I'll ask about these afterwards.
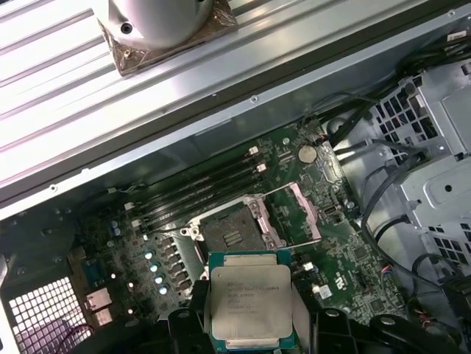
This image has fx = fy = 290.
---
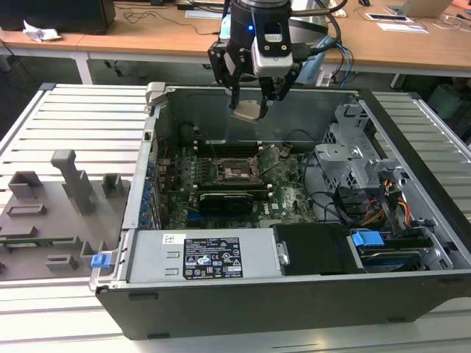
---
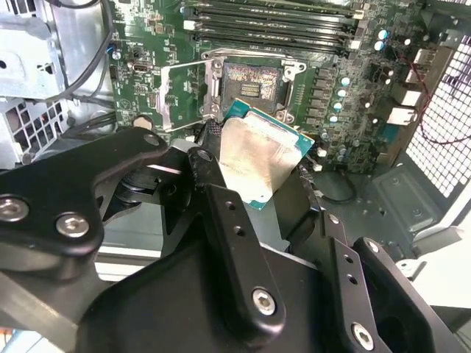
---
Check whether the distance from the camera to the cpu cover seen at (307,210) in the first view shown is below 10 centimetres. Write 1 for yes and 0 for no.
0
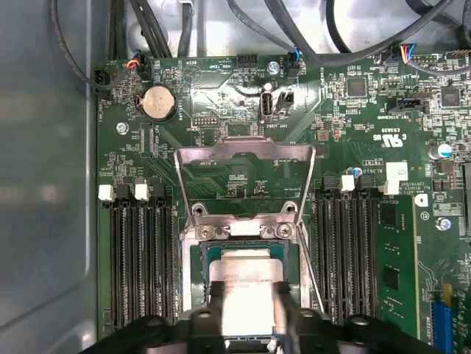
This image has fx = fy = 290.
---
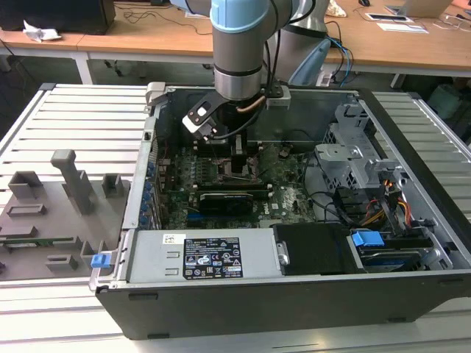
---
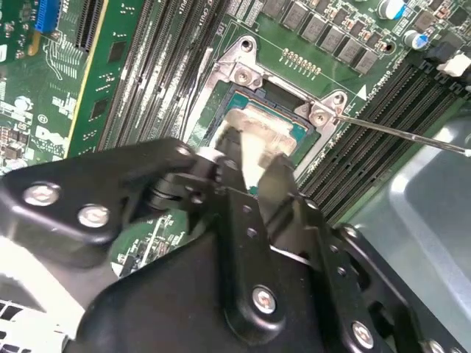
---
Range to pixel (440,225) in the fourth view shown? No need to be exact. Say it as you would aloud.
seventeen centimetres
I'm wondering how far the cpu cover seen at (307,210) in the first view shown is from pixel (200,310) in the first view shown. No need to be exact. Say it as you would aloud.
twenty-two centimetres
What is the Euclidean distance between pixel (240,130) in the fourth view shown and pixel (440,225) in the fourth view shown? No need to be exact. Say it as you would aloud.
thirteen centimetres
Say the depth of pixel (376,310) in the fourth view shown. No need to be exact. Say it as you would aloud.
seventeen centimetres
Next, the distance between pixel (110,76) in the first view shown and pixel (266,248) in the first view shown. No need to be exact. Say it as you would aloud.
twenty-eight centimetres
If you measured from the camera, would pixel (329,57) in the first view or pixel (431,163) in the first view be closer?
pixel (329,57) in the first view
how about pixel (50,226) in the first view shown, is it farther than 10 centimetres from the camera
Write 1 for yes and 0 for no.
1
